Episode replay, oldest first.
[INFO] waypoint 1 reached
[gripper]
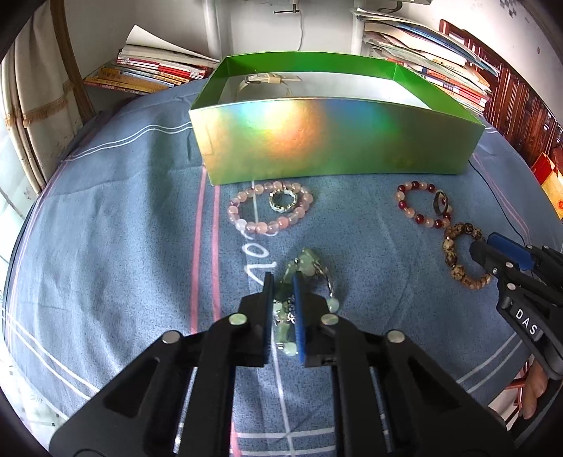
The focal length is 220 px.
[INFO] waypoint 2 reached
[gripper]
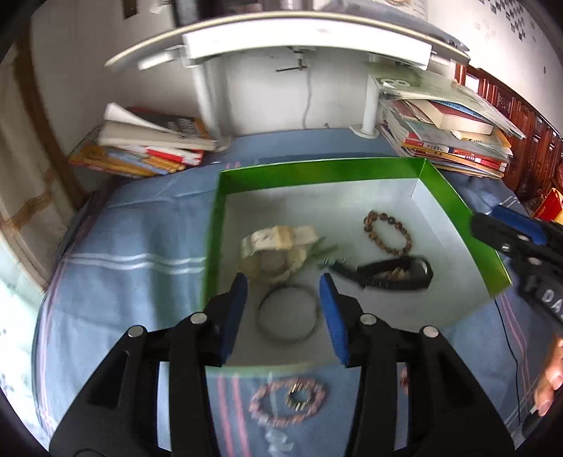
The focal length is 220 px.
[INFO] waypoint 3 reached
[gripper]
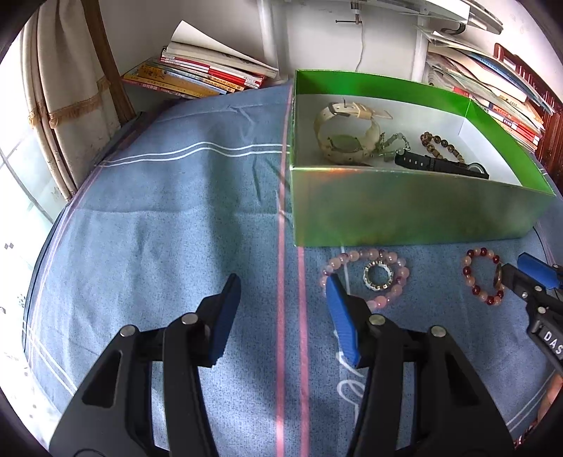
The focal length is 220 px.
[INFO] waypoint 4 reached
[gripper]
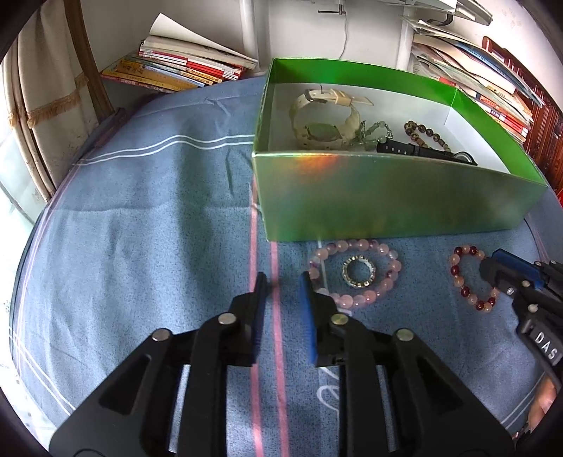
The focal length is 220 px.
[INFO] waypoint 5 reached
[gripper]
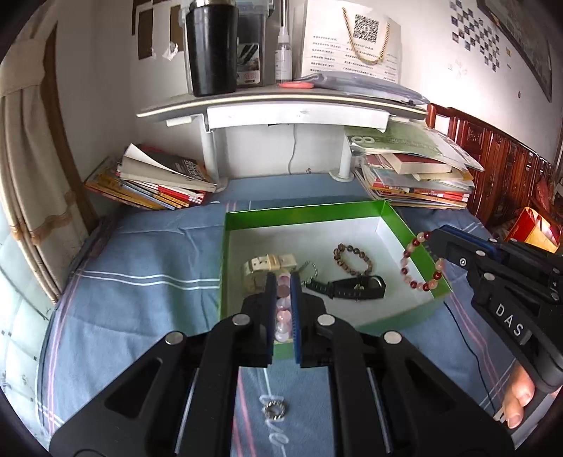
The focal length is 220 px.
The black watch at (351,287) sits 27.4 cm from the camera.
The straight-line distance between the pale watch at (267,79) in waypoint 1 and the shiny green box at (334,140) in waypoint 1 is 11.0 cm.
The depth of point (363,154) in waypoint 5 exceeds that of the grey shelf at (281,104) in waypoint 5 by 9.7 cm.
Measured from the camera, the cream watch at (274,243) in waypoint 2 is 17.9 cm away.
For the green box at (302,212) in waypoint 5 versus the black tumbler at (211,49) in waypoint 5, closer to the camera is the black tumbler.
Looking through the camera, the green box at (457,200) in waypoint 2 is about 18.8 cm away.
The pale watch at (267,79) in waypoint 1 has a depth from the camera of 18.8 cm.
